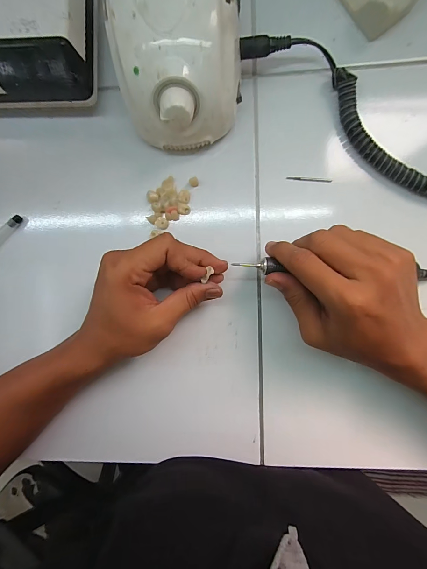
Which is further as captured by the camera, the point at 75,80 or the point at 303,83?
the point at 303,83

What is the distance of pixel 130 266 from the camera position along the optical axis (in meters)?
0.23

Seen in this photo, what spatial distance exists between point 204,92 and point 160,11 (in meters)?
0.06

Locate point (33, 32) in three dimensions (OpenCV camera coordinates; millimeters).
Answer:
(-144, -202, 235)

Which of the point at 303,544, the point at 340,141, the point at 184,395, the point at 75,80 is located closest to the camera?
the point at 303,544

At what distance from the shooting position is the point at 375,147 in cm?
26.7

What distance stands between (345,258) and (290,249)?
0.139 feet

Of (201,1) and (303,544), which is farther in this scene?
(201,1)

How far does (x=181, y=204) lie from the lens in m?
0.29

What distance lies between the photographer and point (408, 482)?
1.08 m

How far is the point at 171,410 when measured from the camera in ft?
1.02

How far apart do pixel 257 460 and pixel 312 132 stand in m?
0.34

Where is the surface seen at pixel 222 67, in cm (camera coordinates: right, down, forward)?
(0.7, -17.6, 23.5)

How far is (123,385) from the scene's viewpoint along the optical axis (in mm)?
302

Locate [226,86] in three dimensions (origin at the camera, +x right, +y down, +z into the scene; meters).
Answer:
(0.011, -0.167, 0.244)

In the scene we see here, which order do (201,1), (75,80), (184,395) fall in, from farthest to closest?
(184,395)
(75,80)
(201,1)

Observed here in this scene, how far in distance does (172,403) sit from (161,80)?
0.30 meters

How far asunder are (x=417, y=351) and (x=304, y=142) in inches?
8.52

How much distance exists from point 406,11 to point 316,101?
0.341 ft

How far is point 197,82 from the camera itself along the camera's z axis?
0.767ft

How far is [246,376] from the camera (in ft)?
1.00

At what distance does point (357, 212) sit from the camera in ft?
0.94

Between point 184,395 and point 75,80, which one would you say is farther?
point 184,395
